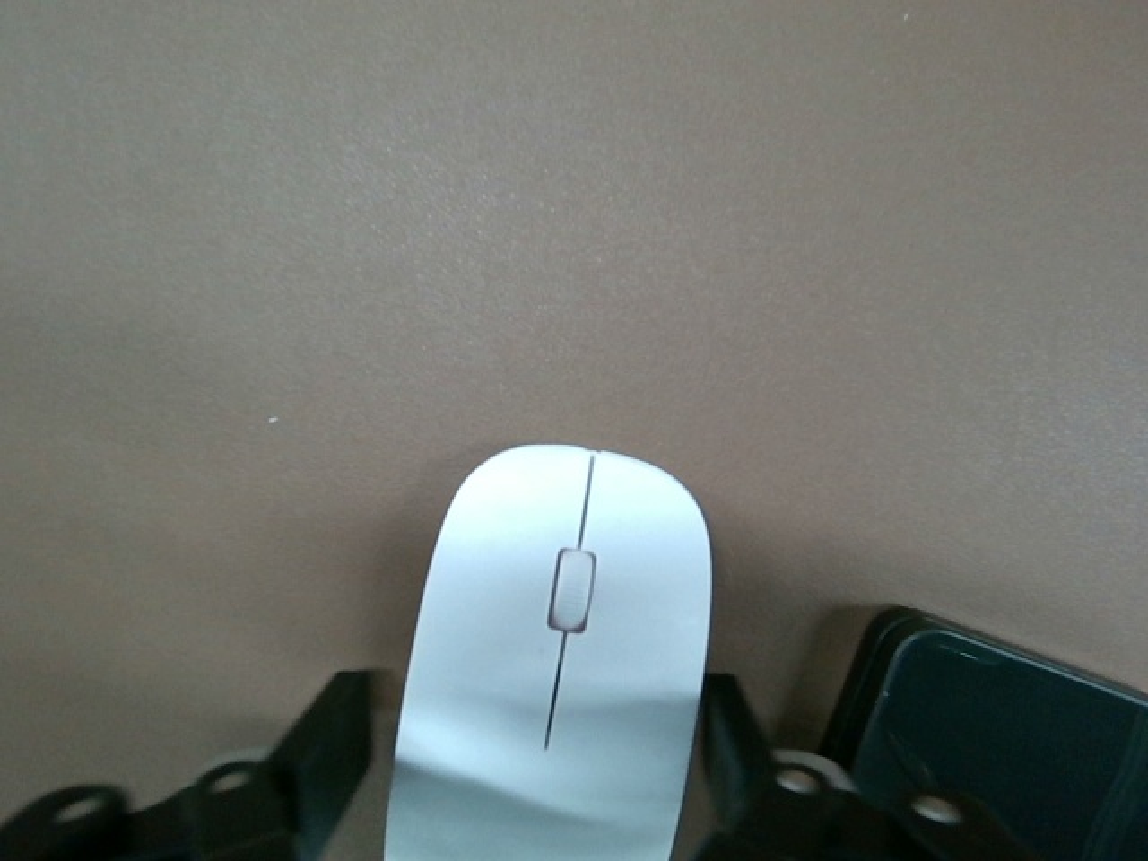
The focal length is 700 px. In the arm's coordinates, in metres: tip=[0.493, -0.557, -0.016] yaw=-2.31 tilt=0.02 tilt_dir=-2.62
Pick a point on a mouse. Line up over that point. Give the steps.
Mouse: at (562, 664)
Where the gripper would land: (536, 701)
Offset right in the image ≈ 0.007 m
Offset up in the image ≈ 0.020 m
Image right, in the arm's axes = (cos(yaw), sin(yaw)) = (cos(-2.31), sin(-2.31)) = (-0.674, -0.739)
Image up, in the arm's axes = (-sin(yaw), cos(yaw)) = (0.739, -0.674)
Move = offset right * image right + offset up * image up = 0.007 * (-0.674, -0.739) + 0.020 * (0.739, -0.674) = (0.010, -0.019) m
Target = tip + move = (0.493, -0.557) + (0.010, -0.019) = (0.503, -0.576) m
Length of the move = sqrt(0.010^2 + (-0.019)^2) = 0.021 m
Lined up before the move (within 0.02 m)? 0.021 >= 0.02, so no
